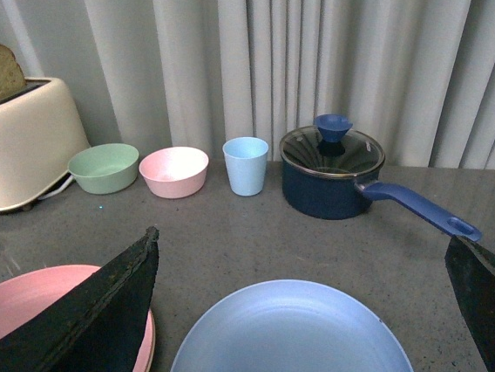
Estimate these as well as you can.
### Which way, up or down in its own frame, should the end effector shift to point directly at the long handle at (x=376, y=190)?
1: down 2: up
1

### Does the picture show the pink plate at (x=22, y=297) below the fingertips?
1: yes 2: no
1

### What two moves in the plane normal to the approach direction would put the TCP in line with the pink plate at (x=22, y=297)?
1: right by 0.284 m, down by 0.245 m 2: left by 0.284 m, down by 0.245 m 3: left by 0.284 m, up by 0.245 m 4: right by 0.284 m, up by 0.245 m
2

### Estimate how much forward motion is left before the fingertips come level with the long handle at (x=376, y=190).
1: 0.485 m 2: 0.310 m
2

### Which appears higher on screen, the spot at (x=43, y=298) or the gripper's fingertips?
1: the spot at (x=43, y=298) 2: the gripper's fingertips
2

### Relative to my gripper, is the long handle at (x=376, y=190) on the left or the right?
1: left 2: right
2

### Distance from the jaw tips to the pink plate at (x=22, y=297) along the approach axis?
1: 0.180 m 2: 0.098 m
1

